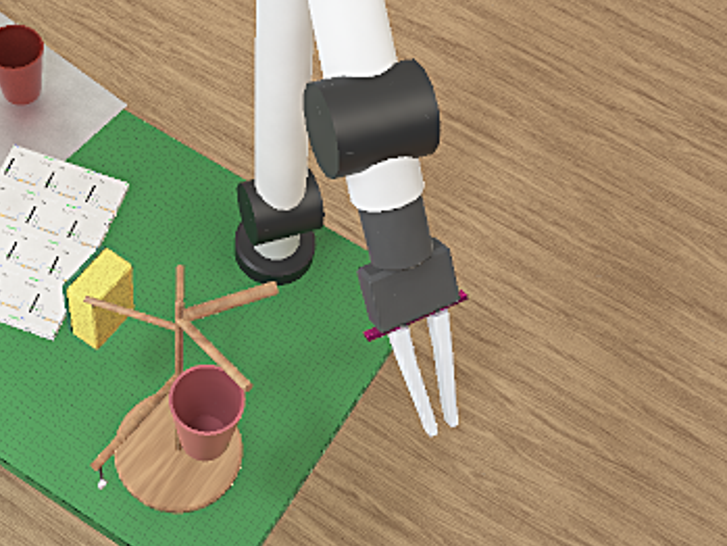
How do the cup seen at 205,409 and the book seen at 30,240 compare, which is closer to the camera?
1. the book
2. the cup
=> 2
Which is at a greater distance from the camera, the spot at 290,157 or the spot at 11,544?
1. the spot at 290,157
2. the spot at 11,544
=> 2
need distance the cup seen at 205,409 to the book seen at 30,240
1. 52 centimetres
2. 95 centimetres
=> 1
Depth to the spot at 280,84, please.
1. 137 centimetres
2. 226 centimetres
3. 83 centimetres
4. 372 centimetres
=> 1
